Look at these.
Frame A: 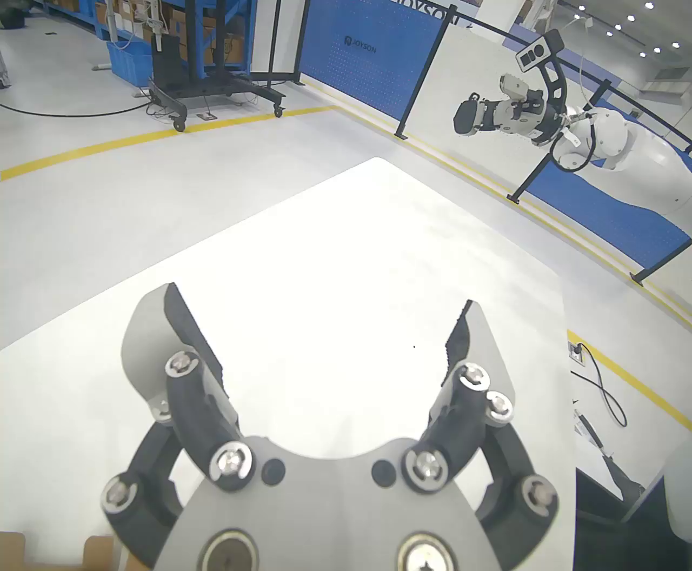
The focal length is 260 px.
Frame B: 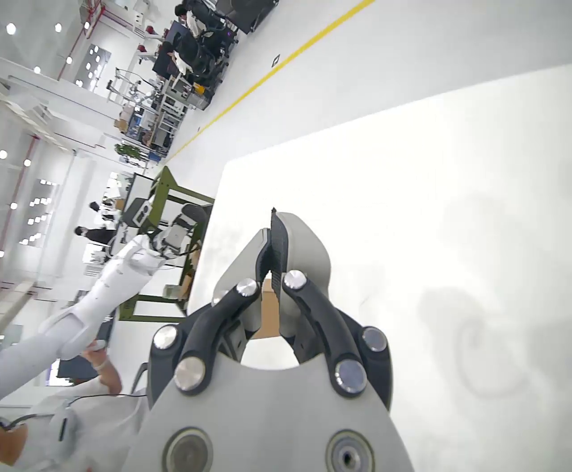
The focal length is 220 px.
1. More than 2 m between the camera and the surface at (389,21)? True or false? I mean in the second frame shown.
False
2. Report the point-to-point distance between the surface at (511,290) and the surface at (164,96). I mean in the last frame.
Close to 4.22 m.
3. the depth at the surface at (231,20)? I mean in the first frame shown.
I'd estimate 2.15 m.
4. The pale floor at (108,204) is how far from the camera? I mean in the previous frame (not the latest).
Roughly 1.15 m.
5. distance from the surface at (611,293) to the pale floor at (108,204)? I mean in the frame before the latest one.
Around 3.48 m, point to point.
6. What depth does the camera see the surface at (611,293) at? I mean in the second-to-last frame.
That's 1.99 m.
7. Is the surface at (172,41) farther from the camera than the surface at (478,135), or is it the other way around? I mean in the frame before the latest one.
That's the surface at (478,135).
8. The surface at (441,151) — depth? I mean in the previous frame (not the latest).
The depth is 2.74 m.
